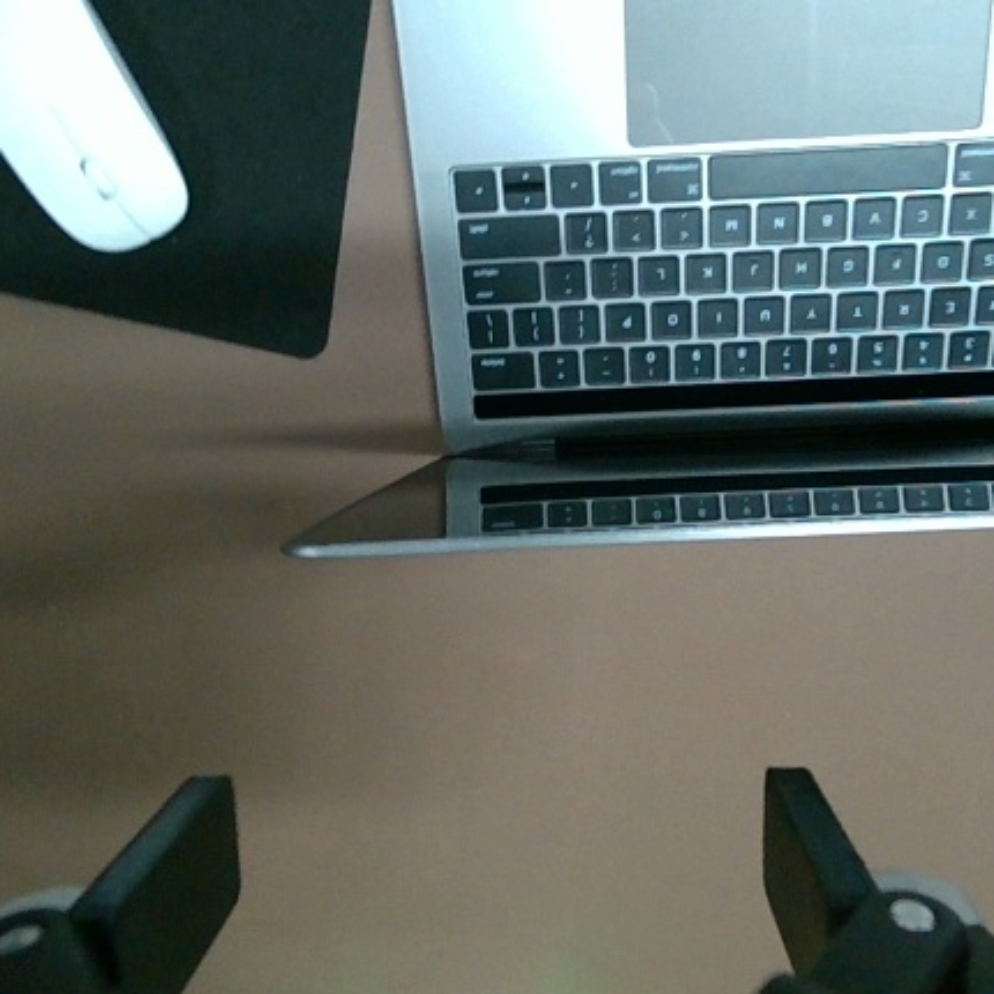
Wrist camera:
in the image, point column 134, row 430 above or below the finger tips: above
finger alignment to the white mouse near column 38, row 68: 7.1 inches to the left; 7.4 inches up
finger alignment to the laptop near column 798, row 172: 4.0 inches to the right; 6.1 inches up
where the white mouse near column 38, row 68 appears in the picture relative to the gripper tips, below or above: above
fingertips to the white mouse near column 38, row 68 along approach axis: 7.0 inches
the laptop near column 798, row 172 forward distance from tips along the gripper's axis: 7.7 inches
